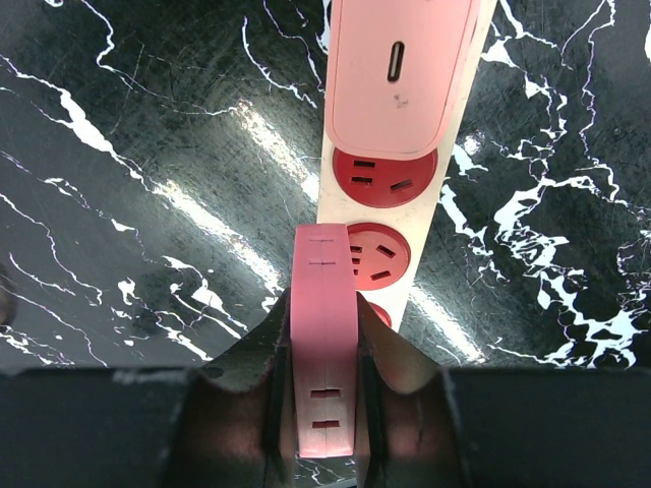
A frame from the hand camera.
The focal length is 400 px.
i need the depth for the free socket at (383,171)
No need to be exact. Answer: 14 cm
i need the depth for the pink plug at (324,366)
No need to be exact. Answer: 10 cm
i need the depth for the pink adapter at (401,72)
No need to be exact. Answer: 8 cm
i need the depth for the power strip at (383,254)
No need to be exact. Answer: 17 cm
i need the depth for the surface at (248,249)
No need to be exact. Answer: 21 cm
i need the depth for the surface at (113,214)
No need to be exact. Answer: 20 cm
